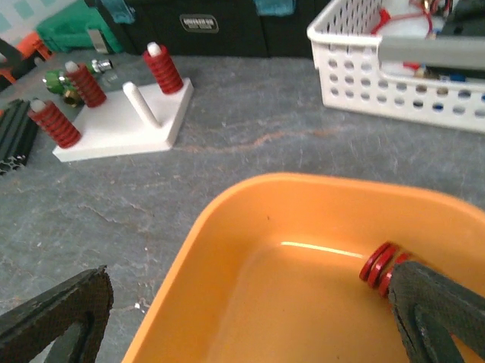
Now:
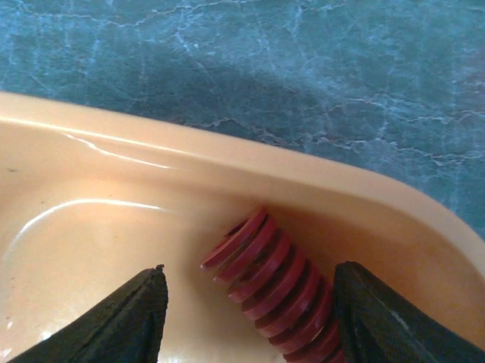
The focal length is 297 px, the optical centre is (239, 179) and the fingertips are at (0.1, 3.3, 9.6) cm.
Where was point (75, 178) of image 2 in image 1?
[289, 229]
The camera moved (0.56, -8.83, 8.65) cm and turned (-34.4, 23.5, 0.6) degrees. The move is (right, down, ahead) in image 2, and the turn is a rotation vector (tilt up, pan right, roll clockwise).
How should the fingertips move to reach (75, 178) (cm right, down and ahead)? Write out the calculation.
Match in image 1: (289, 229)
Lens distortion: small
With the camera's turn undone = (289, 229) rotated by (34.4, -23.5, -0.6) degrees = (160, 38)
Shift in y = 38 − 178 = -140 px
Pixels from centre = 38 − 179 = -141 px
Depth = (focal length × move down − pixels from centre × move ahead) ÷ shift = (297 × (-8.83) − (-141) × 8.65) ÷ (-140) = (-2622.51 − (-1219.65)) ÷ (-140) = -1402.86 ÷ (-140) = 10.0 cm
Right of the camera = (x − centre x) × depth ÷ focal length = (75 − 239) × 10.0 ÷ 297 = -5.5 cm
Down from the camera = (y − centre y) × depth ÷ focal length = (178 − 179) × 10.0 ÷ 297 = 0.0 cm
Offset = (right, down, depth) − fingertips = (-5.5, 0.0, 10.0) − (0.1, 3.3, 9.6) = (-5.6, -3.3, 0.4) cm
Would the fingertips close on that exact spot? no
